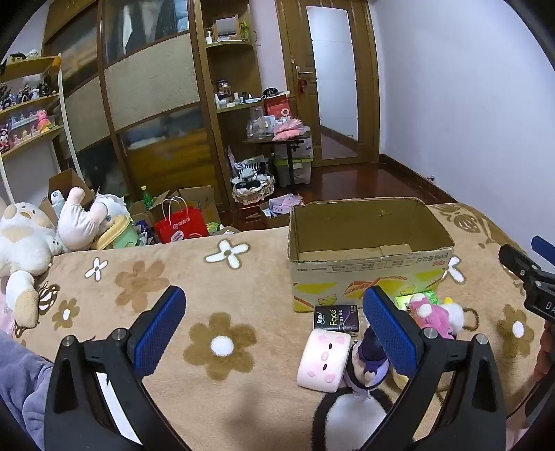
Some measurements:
Query: How far is the pink plush at (x=432, y=314) to the pink pig cushion at (x=324, y=361)?
Result: I'd say 0.136 m.
Query: Does the camera see the flowered blanket at (x=222, y=288) at a greater distance than the pink plush at (x=432, y=314)?
Result: yep
Query: Camera-to-black tissue pack at (x=335, y=320) range?
Result: It's 0.269 m away.
Query: how far past the spot at (x=261, y=275) is the red paper bag at (x=182, y=226), depth-wise
Result: Roughly 0.551 m.
Query: Quick one: depth of the purple-haired doll at (x=368, y=361)?
Result: About 0.169 m from the camera.
